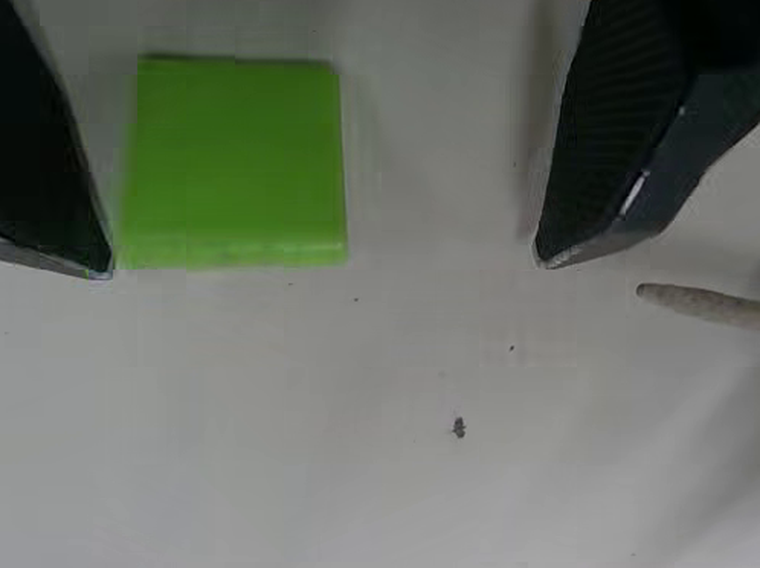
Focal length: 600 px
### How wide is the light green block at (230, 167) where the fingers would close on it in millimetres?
29 millimeters

